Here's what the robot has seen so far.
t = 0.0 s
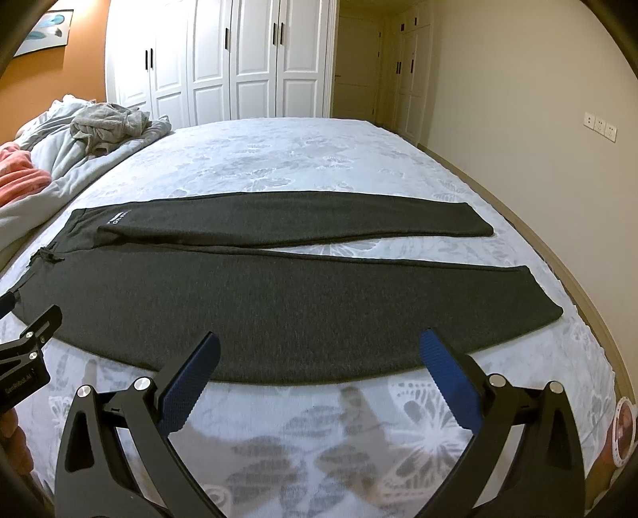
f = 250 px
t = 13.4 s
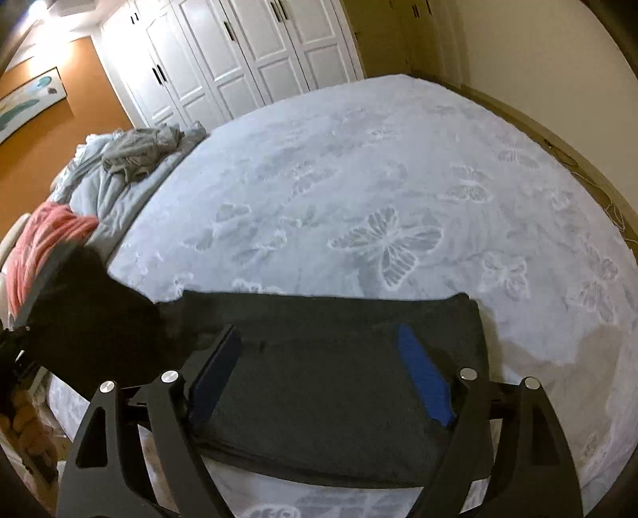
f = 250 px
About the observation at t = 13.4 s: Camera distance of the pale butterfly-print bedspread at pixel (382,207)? About 0.34 metres
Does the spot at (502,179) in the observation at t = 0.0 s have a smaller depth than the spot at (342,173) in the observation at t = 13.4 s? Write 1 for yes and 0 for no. 0
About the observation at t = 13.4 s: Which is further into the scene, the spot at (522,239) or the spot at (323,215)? The spot at (323,215)
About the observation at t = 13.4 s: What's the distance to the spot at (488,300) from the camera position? About 0.20 metres
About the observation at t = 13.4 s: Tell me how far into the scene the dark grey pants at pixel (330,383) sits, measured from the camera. About 0.20 metres
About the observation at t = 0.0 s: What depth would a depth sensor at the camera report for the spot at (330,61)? About 1.56 metres
